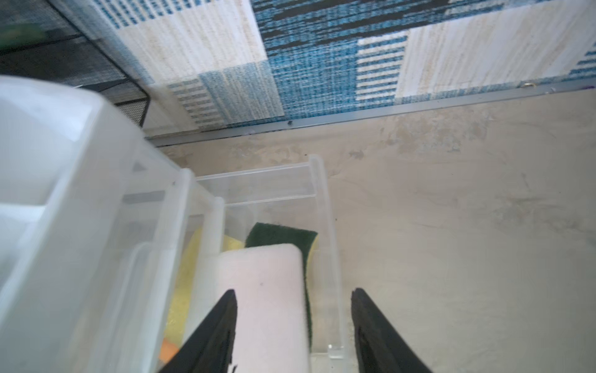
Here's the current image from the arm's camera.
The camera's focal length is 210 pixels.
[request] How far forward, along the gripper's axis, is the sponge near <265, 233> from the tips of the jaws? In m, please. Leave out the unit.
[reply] 0.11
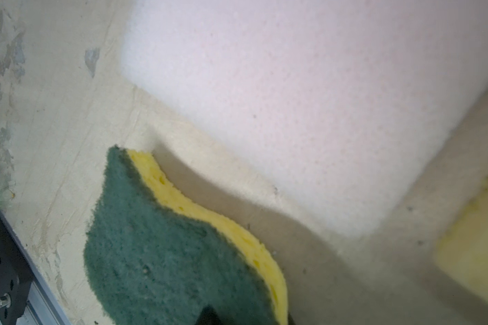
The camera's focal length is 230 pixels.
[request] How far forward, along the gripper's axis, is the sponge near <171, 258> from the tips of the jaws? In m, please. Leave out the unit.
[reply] 0.01
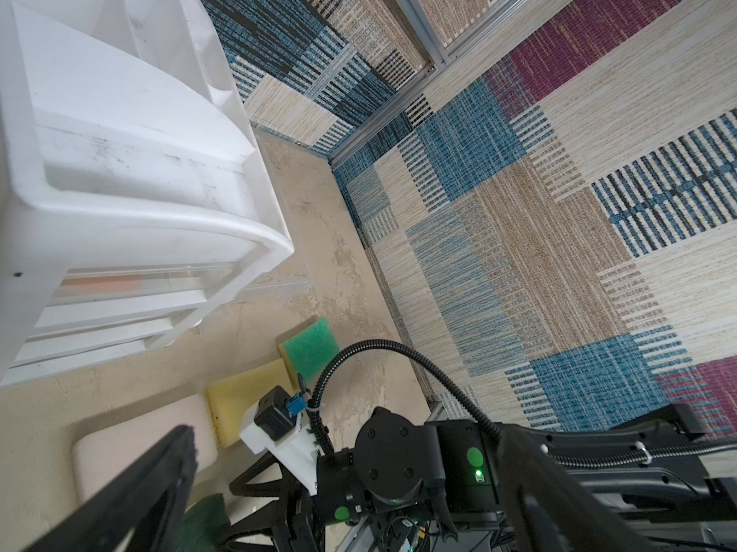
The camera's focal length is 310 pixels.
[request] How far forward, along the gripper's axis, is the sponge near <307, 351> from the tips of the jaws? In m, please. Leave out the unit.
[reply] 0.34
